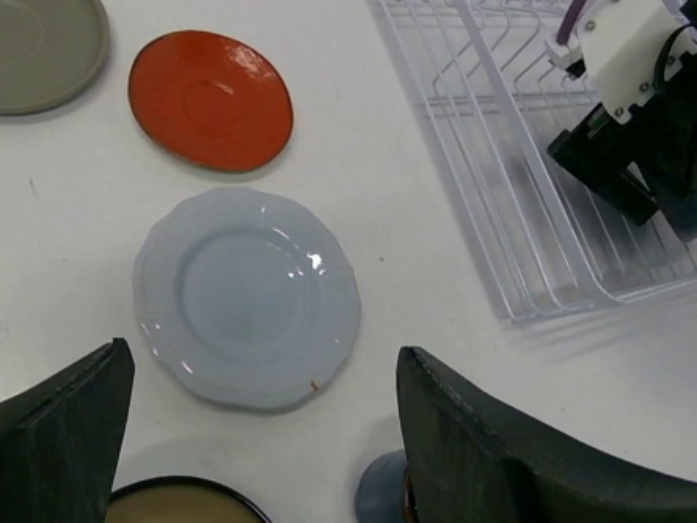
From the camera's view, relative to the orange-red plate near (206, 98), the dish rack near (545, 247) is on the right.
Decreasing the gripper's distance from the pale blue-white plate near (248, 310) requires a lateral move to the left.
